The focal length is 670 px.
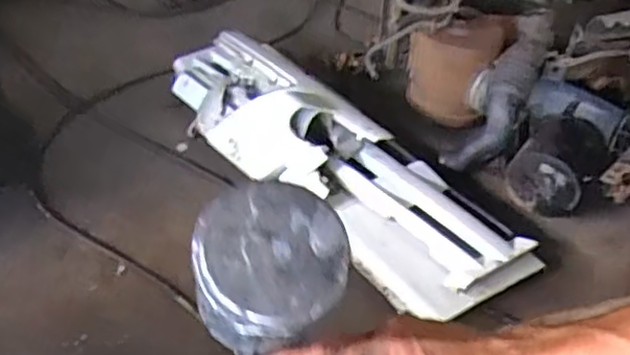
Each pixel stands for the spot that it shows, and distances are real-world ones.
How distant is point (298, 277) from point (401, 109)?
5.866 ft

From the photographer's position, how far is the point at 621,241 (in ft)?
5.301

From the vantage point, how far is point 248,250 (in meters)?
0.328

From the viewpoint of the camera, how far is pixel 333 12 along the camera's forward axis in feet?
8.853

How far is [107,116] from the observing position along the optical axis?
2.094 meters

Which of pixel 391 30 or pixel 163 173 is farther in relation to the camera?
pixel 391 30

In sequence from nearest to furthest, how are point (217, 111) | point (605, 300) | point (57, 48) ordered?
point (605, 300)
point (217, 111)
point (57, 48)

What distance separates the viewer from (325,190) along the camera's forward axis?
1.642 meters

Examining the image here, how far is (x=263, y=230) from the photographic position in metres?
0.333

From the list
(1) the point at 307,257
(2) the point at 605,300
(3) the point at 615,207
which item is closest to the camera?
(1) the point at 307,257

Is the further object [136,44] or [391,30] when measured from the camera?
[136,44]

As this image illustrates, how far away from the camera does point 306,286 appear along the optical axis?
327mm

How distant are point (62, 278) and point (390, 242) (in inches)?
31.75

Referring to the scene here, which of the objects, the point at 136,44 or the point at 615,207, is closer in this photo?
the point at 615,207

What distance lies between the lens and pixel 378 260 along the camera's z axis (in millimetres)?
1574

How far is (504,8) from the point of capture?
6.090 feet

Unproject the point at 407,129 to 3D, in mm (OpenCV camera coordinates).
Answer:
(266, -137, 1929)

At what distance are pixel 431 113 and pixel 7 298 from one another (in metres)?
1.306

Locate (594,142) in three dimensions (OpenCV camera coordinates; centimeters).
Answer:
(72.1, -9.0, 173.0)

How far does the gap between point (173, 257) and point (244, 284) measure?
1.303 m

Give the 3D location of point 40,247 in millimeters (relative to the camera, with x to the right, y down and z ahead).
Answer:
(-699, 179, 1700)

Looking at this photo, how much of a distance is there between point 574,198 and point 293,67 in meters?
0.842

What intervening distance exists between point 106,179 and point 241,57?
54.6cm
